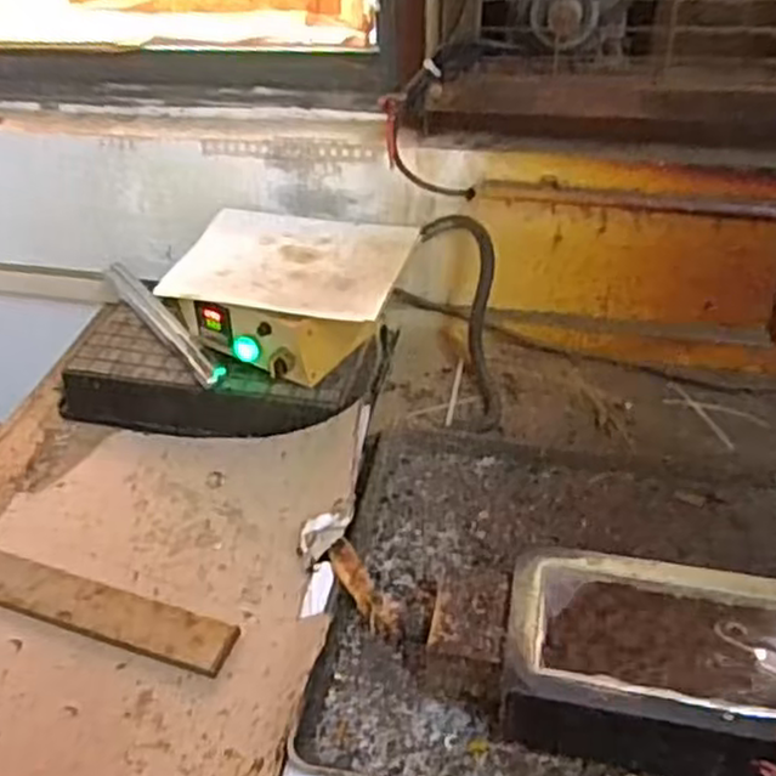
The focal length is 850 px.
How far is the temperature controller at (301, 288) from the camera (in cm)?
99.0
